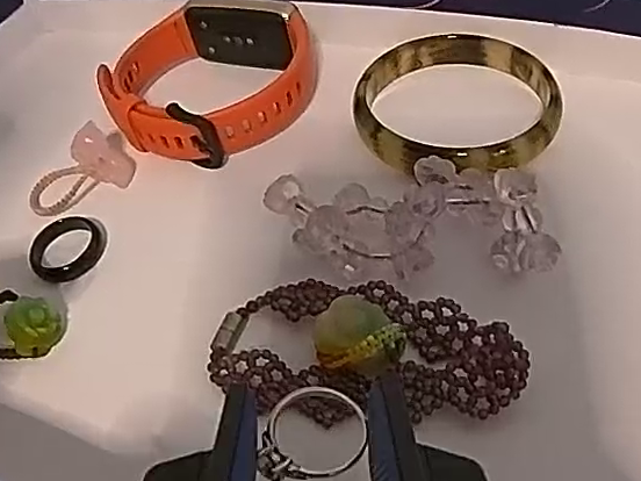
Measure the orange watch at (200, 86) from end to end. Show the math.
Real size ≈ 6.7 cm
Endpoints: (121, 132), (307, 24)
Size in the image = √((307 − 121)² + (132 − 24)²) = 215 px
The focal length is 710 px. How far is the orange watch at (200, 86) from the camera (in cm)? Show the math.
Distance from the camera = focal length × real size / size in the image = 710 × 6.7 / 215 = 22.1 cm
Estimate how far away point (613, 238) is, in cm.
16.9
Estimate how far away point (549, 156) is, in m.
0.191
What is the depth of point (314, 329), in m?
0.156
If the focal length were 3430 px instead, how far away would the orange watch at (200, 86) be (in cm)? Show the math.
Distance from the camera = focal length × real size / size in the image = 3430 × 6.7 / 215 = 106.9 cm
